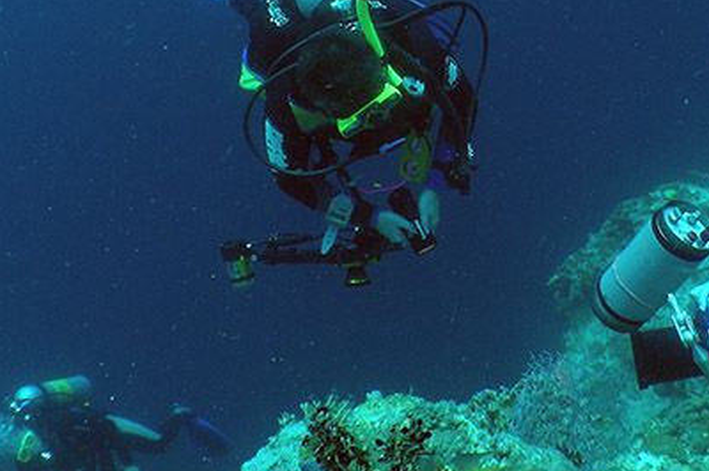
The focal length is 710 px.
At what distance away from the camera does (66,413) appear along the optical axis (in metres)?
11.6

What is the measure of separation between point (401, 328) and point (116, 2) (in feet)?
122

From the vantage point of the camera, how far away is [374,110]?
4239 millimetres

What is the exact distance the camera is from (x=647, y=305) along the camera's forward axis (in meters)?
4.04

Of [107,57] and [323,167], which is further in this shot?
[107,57]

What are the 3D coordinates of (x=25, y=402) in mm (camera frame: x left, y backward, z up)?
(4446, -11185, -2292)

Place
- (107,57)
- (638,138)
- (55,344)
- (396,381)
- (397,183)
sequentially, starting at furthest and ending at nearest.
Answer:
(107,57)
(55,344)
(638,138)
(396,381)
(397,183)

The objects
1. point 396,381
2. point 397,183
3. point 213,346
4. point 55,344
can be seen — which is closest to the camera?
point 397,183

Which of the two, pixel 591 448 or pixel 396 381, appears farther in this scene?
pixel 396 381

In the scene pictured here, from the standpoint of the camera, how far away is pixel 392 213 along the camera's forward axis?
5.10m

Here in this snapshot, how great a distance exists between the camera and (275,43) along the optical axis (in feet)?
17.3

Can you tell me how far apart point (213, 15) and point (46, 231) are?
14.8 metres

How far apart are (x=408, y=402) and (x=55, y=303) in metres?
35.2

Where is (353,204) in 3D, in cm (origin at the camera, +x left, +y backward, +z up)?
(-2, -511, 23)

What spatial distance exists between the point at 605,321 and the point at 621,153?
2105 centimetres

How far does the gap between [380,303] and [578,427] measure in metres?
16.0

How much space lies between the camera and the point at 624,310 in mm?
4126

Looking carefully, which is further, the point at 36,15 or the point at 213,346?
the point at 36,15

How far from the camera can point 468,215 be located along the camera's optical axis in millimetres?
21775

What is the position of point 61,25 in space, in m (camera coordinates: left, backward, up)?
(19.27, -51.57, 14.36)

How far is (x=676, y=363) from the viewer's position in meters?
3.63

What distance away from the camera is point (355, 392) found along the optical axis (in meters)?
20.8

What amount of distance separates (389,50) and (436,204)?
4.03 feet
